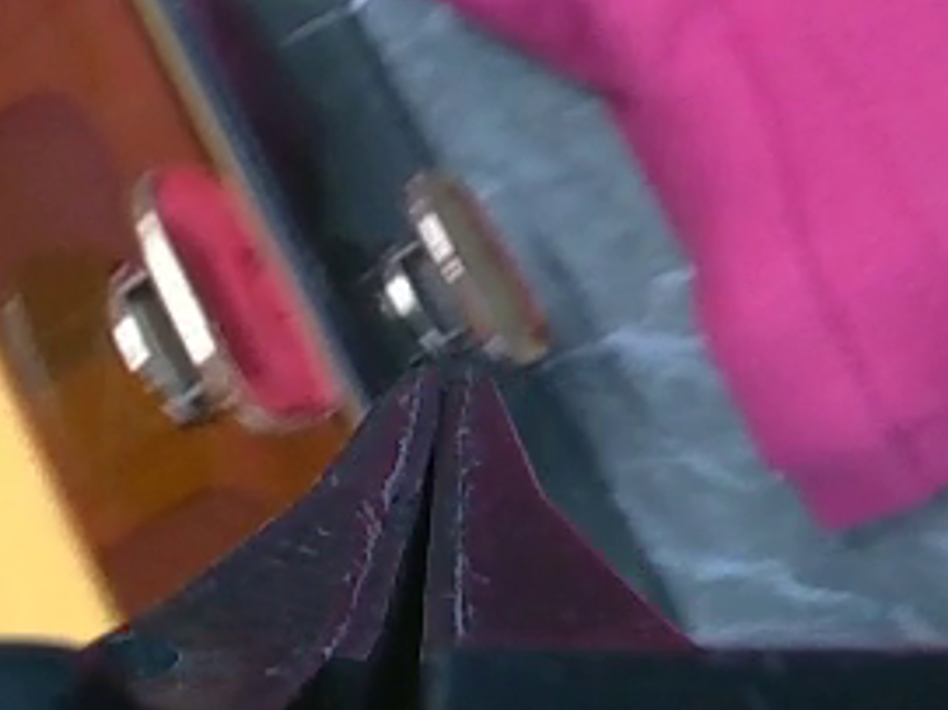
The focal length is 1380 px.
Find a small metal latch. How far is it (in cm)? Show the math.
Location: (453, 285)
Edges: (397, 317), (504, 250)
Size in the image = sqrt((504 - 397)^2 + (317 - 250)^2) = 126 px
Real size: about 2.4 cm
Depth = focal length * real size / size in the image = 1380 * 2.4 / 126 = 26.3 cm
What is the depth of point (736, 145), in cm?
23.7
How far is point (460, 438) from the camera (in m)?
0.121
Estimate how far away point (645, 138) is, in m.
0.250
